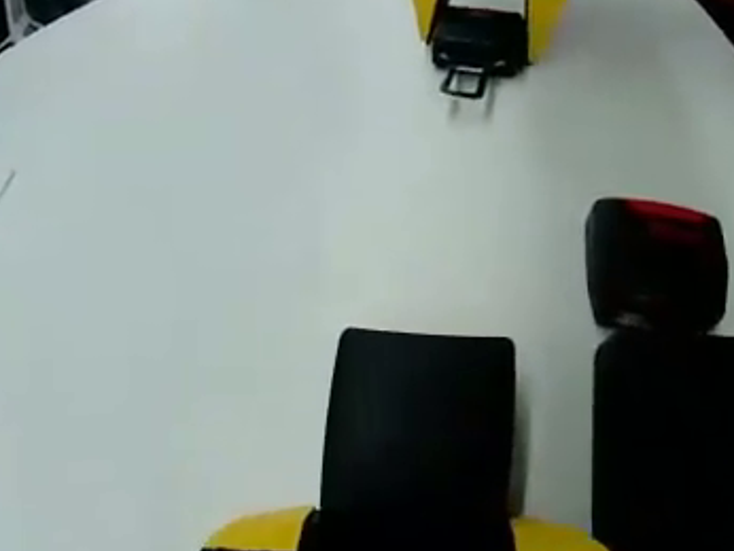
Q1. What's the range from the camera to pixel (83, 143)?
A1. 26.0 cm

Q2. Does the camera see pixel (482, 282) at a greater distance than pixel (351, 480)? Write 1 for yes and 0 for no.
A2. 1

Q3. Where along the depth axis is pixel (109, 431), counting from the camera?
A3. 14.9 cm

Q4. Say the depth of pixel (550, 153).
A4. 18.8 cm

